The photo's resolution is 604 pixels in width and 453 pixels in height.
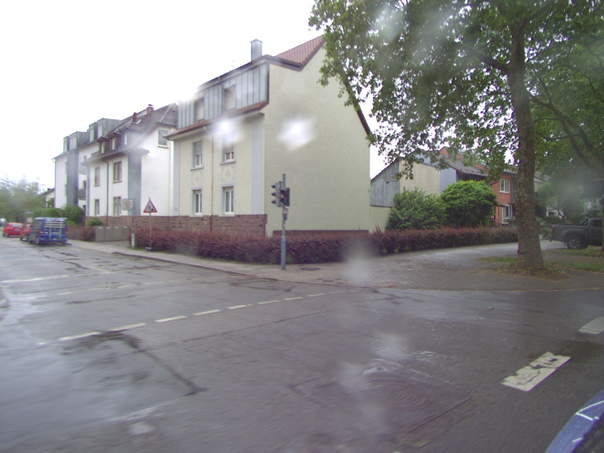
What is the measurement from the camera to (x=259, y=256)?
15.4 m

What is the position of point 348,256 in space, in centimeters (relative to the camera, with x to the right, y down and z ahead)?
(186, 118, 1604)

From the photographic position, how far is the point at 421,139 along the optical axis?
17.5 metres

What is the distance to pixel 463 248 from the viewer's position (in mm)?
20636

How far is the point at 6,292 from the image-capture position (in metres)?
8.80

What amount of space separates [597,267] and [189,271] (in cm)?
1333

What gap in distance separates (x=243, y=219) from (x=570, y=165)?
20.1 m

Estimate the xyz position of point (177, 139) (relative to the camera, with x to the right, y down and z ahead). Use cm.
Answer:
(-860, -579, 2627)

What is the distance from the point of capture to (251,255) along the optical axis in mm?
15405

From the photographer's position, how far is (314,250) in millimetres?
14972

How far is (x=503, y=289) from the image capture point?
9.92 meters

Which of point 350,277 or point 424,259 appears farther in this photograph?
point 424,259

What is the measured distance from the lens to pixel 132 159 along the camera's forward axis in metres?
31.3

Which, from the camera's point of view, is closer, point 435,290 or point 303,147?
point 435,290

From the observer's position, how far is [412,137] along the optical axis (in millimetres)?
15931

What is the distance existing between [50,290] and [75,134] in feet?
151

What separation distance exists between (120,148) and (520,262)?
31.2 meters

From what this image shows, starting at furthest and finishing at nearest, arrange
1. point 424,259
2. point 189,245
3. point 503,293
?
point 189,245, point 424,259, point 503,293

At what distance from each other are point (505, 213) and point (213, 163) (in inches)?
1324

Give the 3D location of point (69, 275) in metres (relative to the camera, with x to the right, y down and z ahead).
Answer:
(-7.15, 1.45, 11.52)

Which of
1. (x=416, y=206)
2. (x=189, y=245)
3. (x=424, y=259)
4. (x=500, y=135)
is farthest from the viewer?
(x=416, y=206)

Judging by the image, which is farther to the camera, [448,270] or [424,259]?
[424,259]

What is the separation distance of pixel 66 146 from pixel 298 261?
48.3 metres
